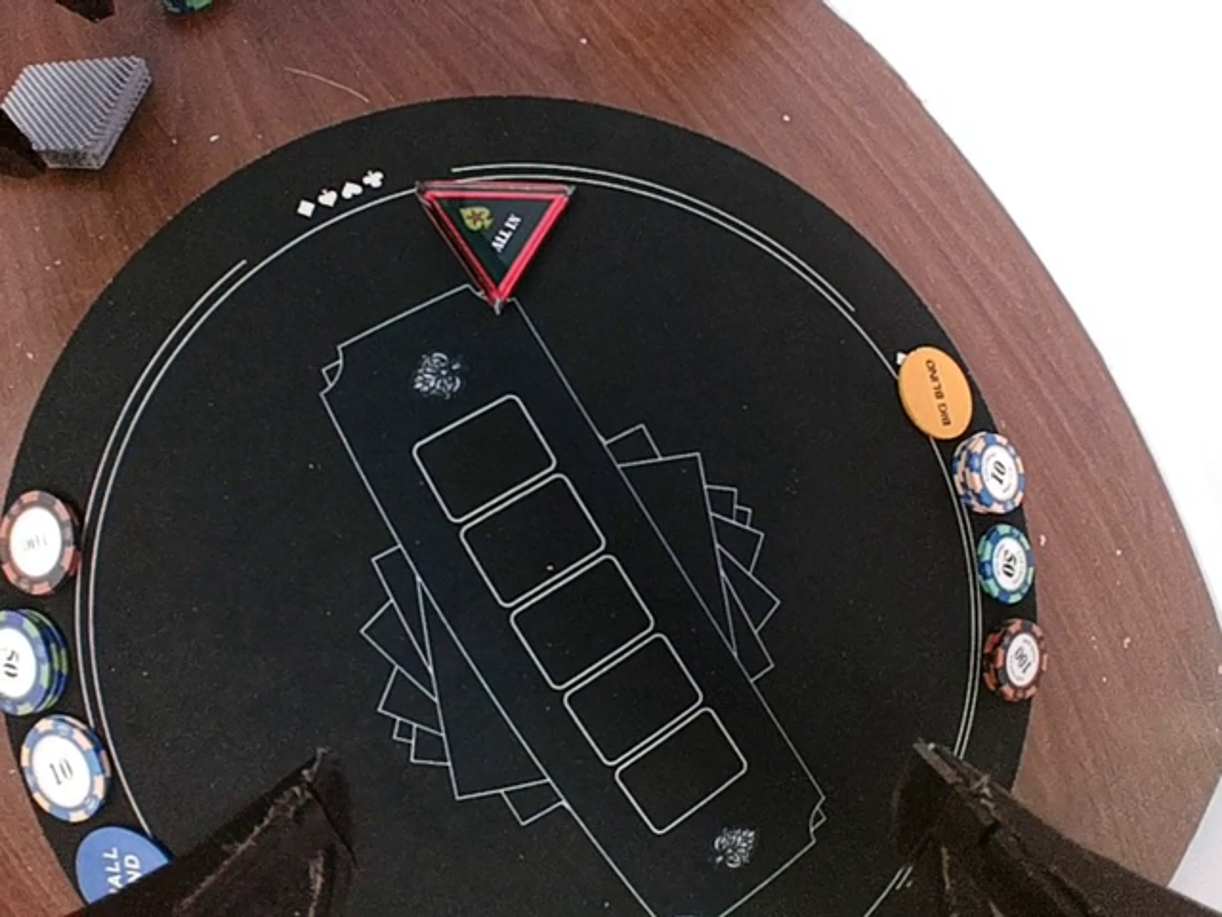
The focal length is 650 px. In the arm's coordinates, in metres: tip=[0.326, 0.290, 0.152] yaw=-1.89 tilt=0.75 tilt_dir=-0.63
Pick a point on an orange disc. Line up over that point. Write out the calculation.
Orange disc: at (936, 392)
Going straight down, the gripper lands at: (526, 713)
Error right in the image: about 0.200 m
Error up in the image: about 0.140 m
Image right, in the arm's axes = (cos(yaw), sin(yaw)) = (cos(-1.89), sin(-1.89)) = (-0.314, -0.949)
Image up, in the arm's axes = (-sin(yaw), cos(yaw)) = (0.949, -0.314)
Move = error right * image right + error up * image up = 0.200 * (-0.314, -0.949) + 0.140 * (0.949, -0.314) = (0.070, -0.234) m
New position = tip + move = (0.326, 0.290) + (0.070, -0.234) = (0.396, 0.056) m
Length of the move = sqrt(0.070^2 + (-0.234)^2) = 0.244 m
Lined up before the move (within 0.02 m)? 0.244 >= 0.02, so no
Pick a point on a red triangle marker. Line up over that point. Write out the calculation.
Red triangle marker: at (493, 224)
Going straight down, the gripper lands at: (526, 713)
Error right in the image: about -0.020 m
Error up in the image: about 0.192 m
Image right, in the arm's axes = (cos(yaw), sin(yaw)) = (cos(-1.89), sin(-1.89)) = (-0.314, -0.949)
Image up, in the arm's axes = (-sin(yaw), cos(yaw)) = (0.949, -0.314)
Move = error right * image right + error up * image up = -0.020 * (-0.314, -0.949) + 0.192 * (0.949, -0.314) = (0.188, -0.041) m
New position = tip + move = (0.326, 0.290) + (0.188, -0.041) = (0.514, 0.249) m
Length of the move = sqrt(0.188^2 + (-0.041)^2) = 0.192 m
Lined up before the move (within 0.02 m)? 0.192 >= 0.02, so no
